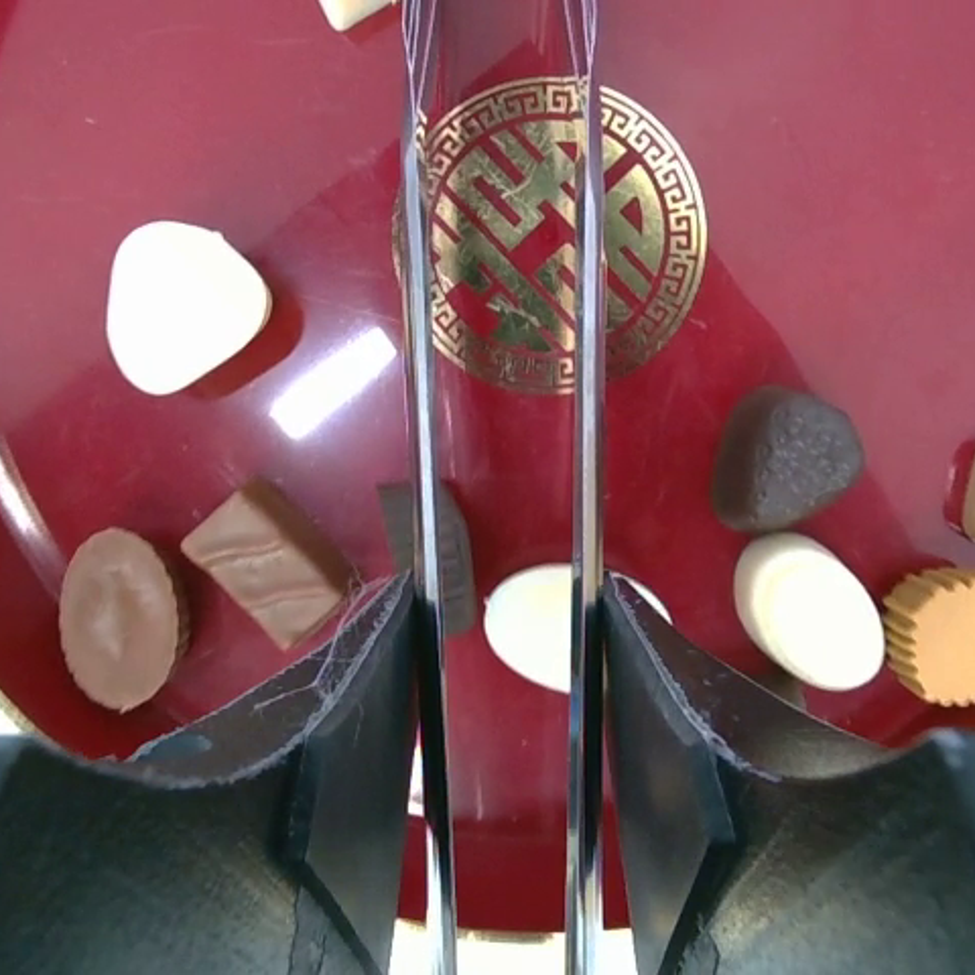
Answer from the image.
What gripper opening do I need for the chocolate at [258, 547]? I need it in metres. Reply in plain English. The chocolate at [258, 547] measures 0.023 metres across.
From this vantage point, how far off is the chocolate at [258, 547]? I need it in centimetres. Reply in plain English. Seen from the camera, the chocolate at [258, 547] lies at a depth of 16.7 centimetres.
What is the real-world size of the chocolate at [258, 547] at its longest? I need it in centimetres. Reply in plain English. The physical length of the chocolate at [258, 547] comes to roughly 3.2 centimetres.
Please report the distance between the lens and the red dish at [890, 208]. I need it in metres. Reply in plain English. Seen from the camera, the red dish at [890, 208] lies at a depth of 0.179 metres.
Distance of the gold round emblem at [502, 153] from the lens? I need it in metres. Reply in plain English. The camera sees the gold round emblem at [502, 153] at a depth of 0.176 metres.
